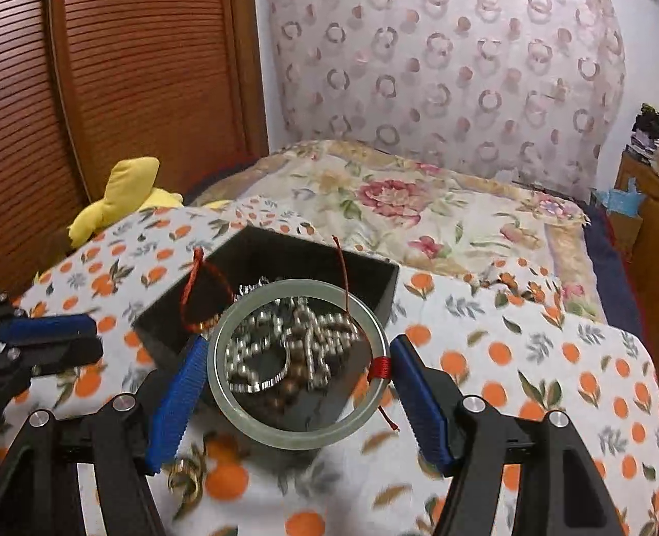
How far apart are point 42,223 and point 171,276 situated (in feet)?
2.193

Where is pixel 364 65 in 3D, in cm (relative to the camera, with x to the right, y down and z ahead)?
(24.6, -125.3, 166.9)

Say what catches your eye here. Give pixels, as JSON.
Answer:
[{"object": "pale green bangle", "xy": [296, 439]}]

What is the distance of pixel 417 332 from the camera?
0.235 meters

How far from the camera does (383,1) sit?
1.362 meters

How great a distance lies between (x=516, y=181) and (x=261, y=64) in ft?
6.062

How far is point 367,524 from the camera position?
0.128 m

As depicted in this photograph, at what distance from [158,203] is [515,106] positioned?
6.161ft

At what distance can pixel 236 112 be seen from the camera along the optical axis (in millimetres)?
1145

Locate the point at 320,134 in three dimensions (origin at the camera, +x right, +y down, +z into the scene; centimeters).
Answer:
(-4.7, -93.3, 206.7)

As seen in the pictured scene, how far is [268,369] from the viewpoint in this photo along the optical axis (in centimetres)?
20.6

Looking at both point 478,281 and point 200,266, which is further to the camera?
point 478,281

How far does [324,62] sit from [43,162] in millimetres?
1767

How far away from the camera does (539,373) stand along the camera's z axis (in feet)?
0.641

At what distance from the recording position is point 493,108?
151.2 centimetres

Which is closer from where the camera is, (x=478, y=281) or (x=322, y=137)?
(x=478, y=281)

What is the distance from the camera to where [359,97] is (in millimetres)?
1815

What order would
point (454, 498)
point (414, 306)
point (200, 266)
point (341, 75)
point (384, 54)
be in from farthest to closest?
1. point (341, 75)
2. point (384, 54)
3. point (414, 306)
4. point (200, 266)
5. point (454, 498)
